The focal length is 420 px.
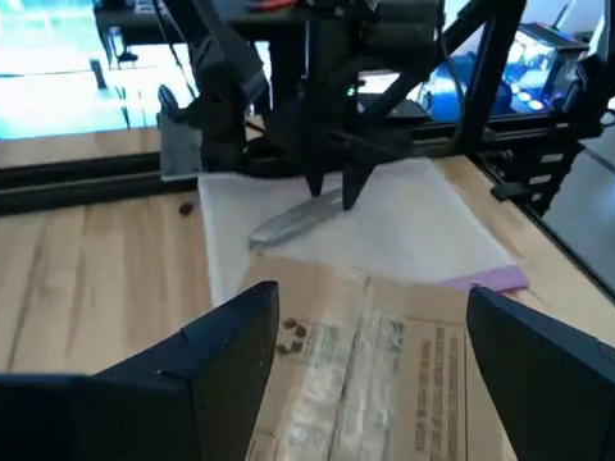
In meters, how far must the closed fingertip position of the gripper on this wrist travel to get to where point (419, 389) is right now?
0.143

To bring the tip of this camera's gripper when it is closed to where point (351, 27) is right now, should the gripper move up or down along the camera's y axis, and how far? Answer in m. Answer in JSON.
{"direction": "up", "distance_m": 0.220}

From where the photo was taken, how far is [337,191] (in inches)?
21.34

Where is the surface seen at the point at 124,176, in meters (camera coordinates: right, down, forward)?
(-0.233, -0.070, 0.548)

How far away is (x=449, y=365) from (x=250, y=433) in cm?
18.0

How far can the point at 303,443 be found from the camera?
20.4 centimetres

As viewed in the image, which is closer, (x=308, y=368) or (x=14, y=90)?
(x=308, y=368)

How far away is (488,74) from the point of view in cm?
55.1

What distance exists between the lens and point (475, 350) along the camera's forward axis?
0.097 metres

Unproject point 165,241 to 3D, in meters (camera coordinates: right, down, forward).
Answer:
(-0.160, 0.013, 0.483)

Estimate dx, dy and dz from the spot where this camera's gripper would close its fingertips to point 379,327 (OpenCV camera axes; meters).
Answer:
(0.027, 0.039, 0.142)

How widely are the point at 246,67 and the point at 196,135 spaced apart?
0.176 metres

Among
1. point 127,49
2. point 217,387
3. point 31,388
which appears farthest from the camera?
point 127,49

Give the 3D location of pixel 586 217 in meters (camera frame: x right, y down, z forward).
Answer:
(1.411, -0.068, 1.994)

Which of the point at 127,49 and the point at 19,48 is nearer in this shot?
the point at 127,49

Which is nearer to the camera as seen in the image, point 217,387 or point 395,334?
point 217,387

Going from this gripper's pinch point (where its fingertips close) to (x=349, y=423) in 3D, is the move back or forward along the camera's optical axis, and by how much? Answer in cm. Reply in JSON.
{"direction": "forward", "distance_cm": 10.3}

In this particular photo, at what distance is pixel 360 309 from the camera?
0.259 meters

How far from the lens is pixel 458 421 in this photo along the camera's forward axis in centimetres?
21.3

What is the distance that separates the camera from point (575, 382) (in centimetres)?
6.2

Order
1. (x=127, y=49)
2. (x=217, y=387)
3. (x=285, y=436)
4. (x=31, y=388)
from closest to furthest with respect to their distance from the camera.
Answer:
(x=31, y=388)
(x=217, y=387)
(x=285, y=436)
(x=127, y=49)

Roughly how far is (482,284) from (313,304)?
0.829 ft

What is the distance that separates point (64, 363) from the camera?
1.210 feet

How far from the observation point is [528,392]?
75 mm

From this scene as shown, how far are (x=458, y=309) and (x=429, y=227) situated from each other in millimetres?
261

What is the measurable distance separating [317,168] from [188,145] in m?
0.204

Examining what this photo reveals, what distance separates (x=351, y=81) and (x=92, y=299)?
341 millimetres
